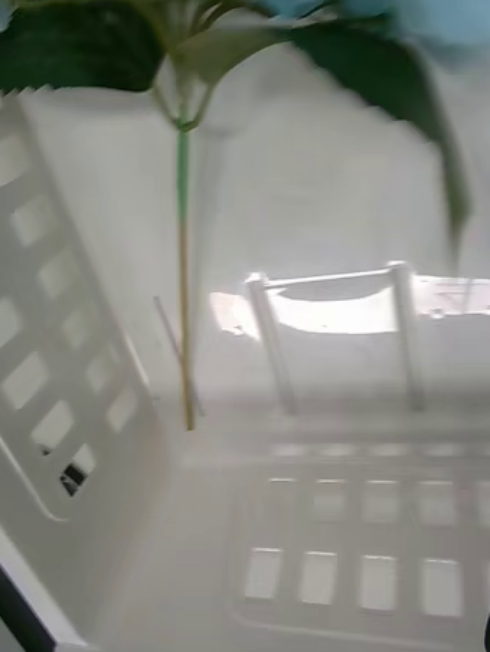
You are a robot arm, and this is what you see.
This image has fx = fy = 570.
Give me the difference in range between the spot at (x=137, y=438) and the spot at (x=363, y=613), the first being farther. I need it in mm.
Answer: 56 millimetres
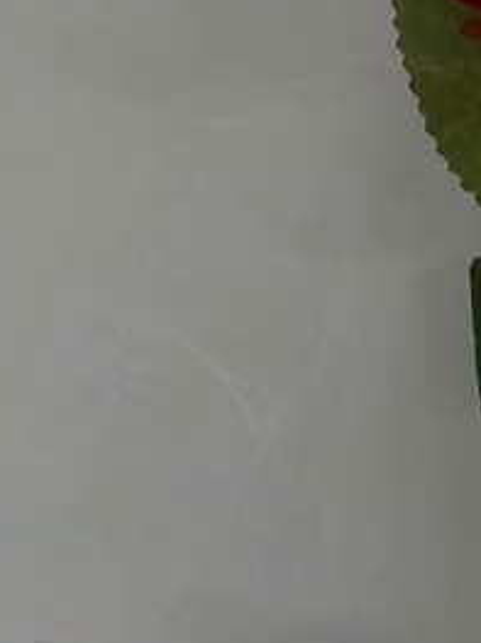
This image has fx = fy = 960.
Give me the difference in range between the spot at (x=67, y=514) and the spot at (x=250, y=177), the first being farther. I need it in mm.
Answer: 37 millimetres
